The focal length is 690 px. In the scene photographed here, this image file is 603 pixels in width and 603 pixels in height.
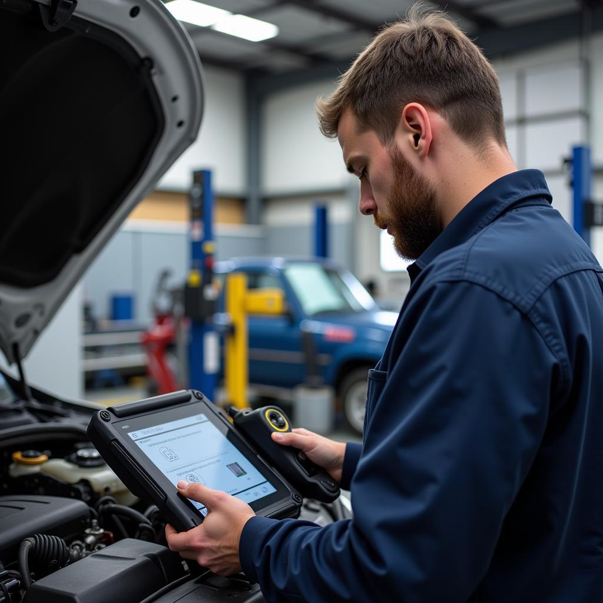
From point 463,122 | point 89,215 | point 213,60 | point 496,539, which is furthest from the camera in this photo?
point 213,60

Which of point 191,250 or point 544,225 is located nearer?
point 544,225

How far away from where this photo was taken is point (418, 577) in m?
0.92

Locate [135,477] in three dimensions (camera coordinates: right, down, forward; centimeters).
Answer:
(-30, 32, 127)

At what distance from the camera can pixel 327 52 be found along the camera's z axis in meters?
12.6

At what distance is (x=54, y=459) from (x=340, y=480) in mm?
866

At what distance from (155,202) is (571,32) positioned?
7687mm

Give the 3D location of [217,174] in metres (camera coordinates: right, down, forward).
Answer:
(-1.68, -2.54, 13.81)

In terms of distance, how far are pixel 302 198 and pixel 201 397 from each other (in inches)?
496

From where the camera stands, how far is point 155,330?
7.26m

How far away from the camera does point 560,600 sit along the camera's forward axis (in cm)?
103

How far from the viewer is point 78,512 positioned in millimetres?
1590

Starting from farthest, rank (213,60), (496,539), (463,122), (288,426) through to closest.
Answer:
(213,60), (288,426), (463,122), (496,539)

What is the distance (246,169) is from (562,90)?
22.4 ft

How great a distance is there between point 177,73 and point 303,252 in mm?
11438

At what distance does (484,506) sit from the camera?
0.93 meters

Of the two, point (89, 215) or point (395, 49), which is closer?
point (395, 49)

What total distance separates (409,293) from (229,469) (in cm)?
60

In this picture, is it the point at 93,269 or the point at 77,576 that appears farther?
the point at 93,269

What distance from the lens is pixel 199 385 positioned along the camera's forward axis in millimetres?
5676

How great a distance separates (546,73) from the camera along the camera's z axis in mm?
9438

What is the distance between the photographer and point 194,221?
18.4 feet

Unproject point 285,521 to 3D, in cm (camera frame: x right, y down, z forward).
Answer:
(-3, 36, 114)
